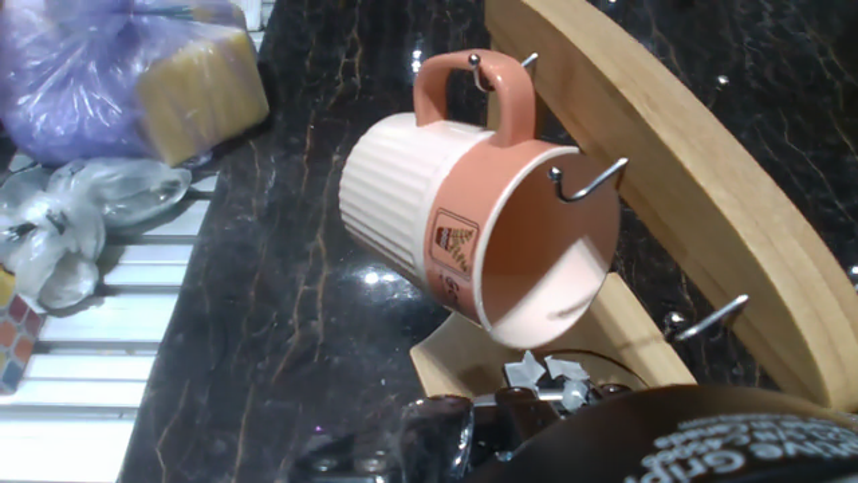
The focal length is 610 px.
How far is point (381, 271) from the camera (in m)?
0.422
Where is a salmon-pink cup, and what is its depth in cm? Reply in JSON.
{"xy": [451, 207], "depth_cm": 22.8}
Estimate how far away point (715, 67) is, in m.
0.555
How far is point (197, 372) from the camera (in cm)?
37.9
